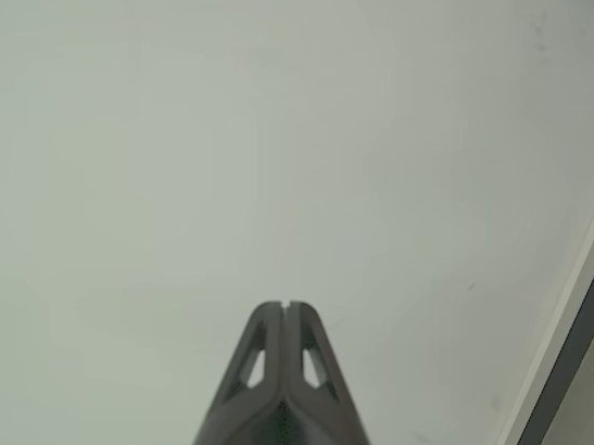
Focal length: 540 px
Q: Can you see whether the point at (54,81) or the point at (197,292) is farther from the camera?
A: the point at (197,292)
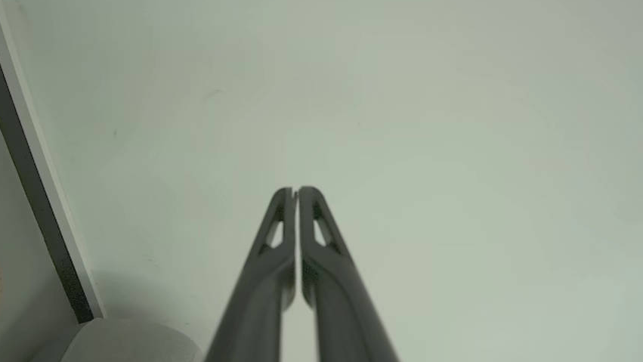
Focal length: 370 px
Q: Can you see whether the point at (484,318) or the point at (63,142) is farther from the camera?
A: the point at (484,318)
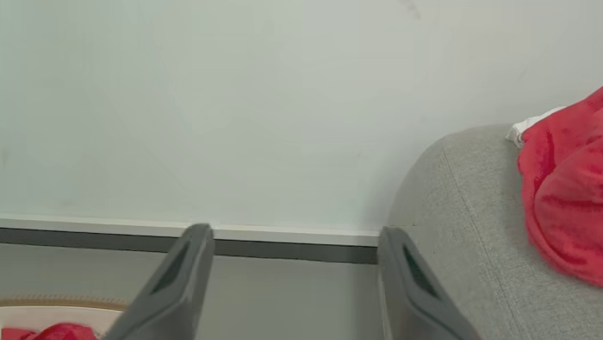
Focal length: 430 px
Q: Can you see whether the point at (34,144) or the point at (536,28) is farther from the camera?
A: the point at (34,144)
